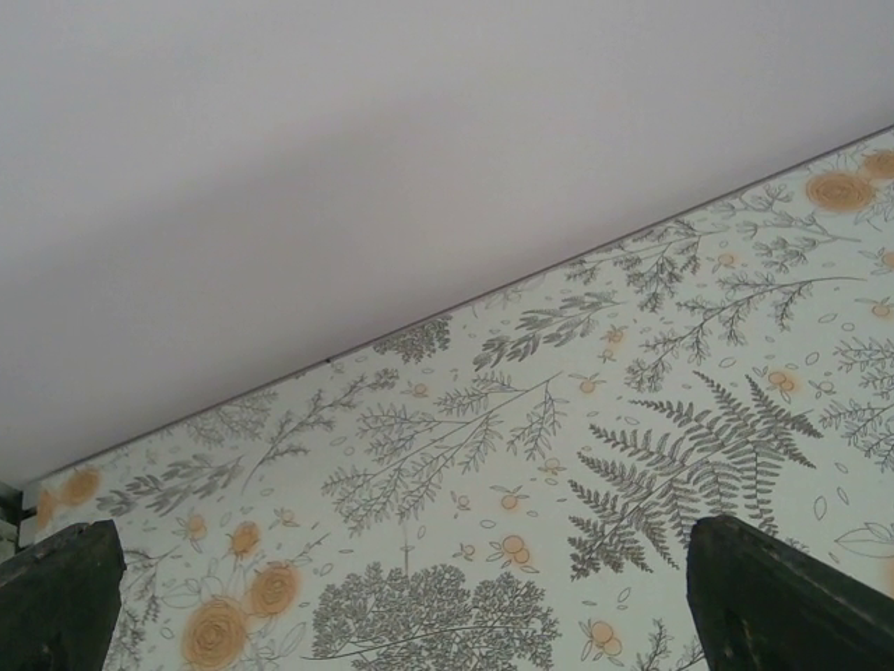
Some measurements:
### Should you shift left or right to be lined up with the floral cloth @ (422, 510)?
From what I can see, right.

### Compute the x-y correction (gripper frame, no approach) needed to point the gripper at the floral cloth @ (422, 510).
Shift 1.5 centimetres to the right and 17.3 centimetres down.

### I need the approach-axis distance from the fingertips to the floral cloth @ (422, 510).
I'd say 20.7 centimetres.

